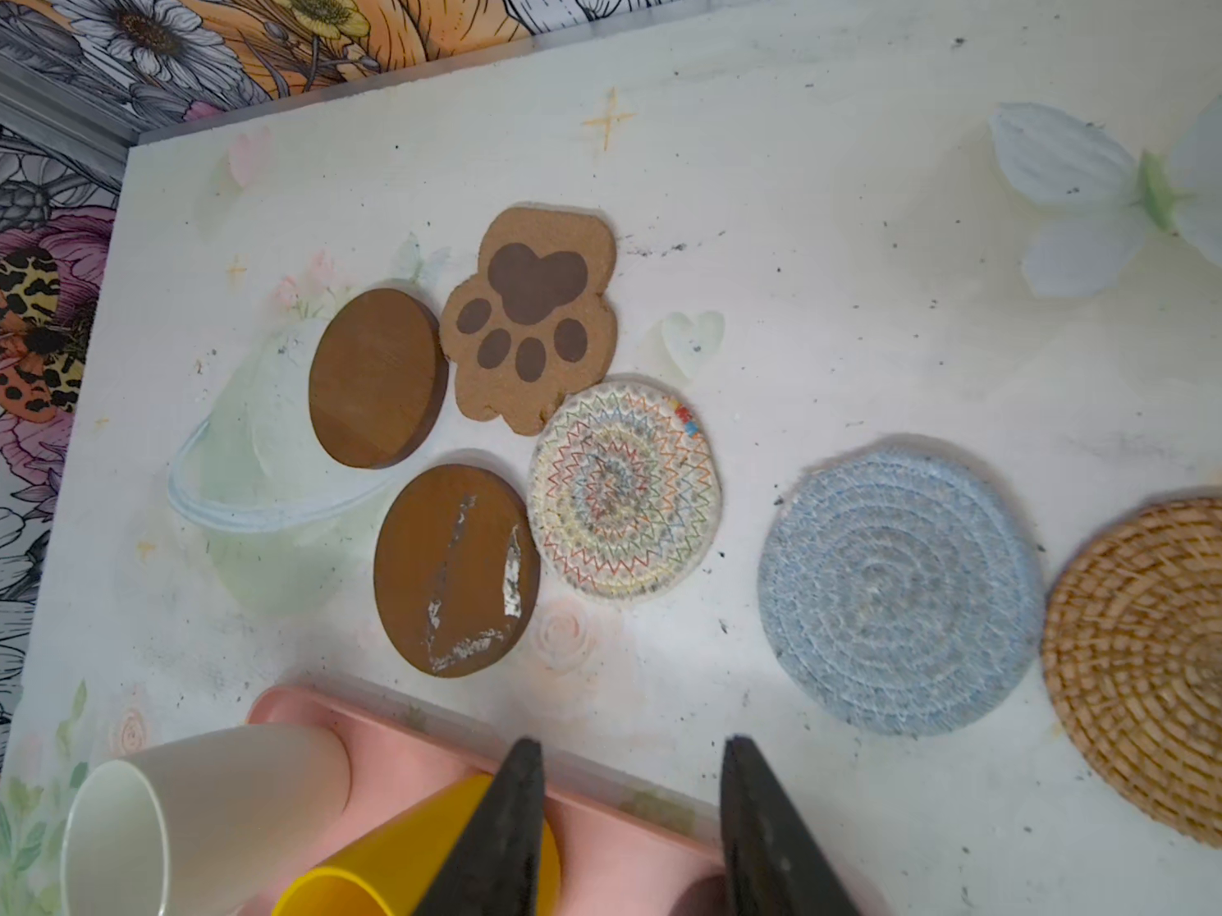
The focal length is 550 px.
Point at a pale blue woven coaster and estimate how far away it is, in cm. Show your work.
Location: (900, 569)
Edge pixels: (824, 706), (979, 480)
Size in the image = sqrt((979 - 824)^2 + (706 - 480)^2) = 274 px
Actual size ≈ 10.6 cm
Distance from the camera = focal length * actual size / size in the image = 550 * 10.6 / 274 = 21.3 cm
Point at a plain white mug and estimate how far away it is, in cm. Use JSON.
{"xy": [189, 818], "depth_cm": 23.7}
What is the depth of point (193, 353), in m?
0.448
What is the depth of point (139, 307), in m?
0.490
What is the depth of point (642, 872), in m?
0.253
